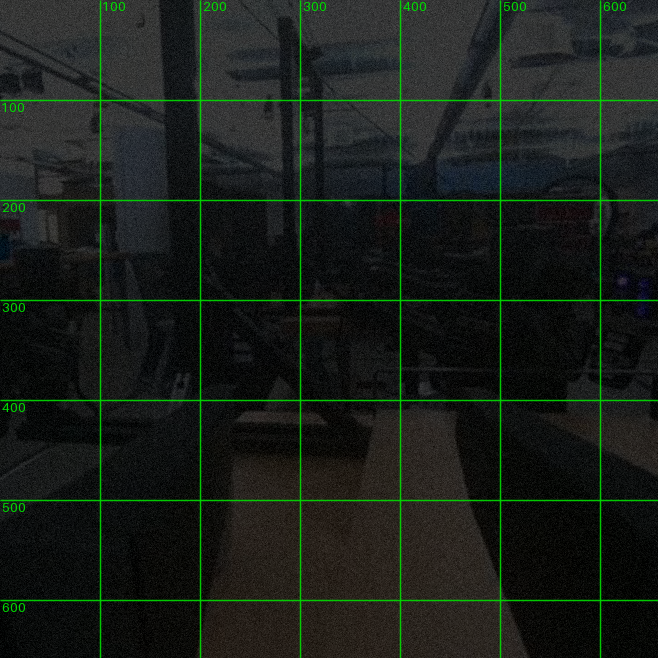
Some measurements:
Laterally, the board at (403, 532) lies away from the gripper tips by 4.4 centimetres to the right.
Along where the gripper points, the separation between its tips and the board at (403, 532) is 12.8 centimetres.
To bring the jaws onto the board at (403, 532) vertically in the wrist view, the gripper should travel 12.8 centimetres down.
